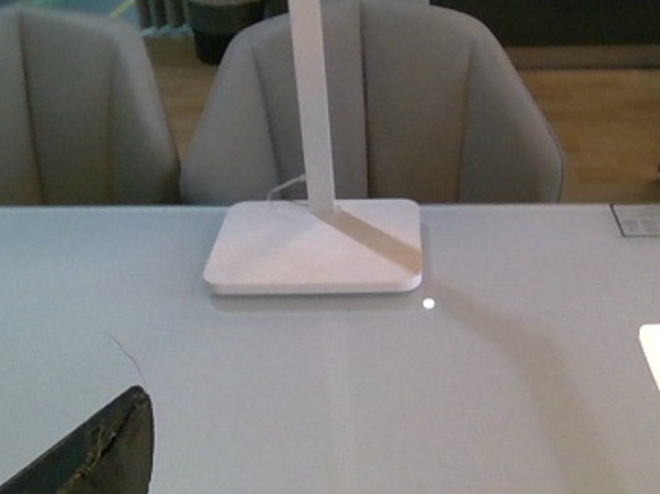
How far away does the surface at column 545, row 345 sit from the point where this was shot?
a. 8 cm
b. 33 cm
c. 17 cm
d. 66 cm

d. 66 cm

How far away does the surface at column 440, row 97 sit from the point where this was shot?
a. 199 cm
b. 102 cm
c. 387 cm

b. 102 cm

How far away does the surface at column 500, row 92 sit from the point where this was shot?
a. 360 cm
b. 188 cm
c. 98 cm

c. 98 cm

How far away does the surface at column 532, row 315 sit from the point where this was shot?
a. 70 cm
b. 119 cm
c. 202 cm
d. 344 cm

a. 70 cm

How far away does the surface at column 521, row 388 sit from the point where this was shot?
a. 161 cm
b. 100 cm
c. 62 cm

c. 62 cm

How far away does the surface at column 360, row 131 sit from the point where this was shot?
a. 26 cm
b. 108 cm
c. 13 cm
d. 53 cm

b. 108 cm

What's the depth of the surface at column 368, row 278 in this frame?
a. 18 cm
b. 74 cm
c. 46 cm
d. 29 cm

b. 74 cm

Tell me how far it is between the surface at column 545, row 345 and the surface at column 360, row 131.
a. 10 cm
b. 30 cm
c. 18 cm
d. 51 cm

d. 51 cm

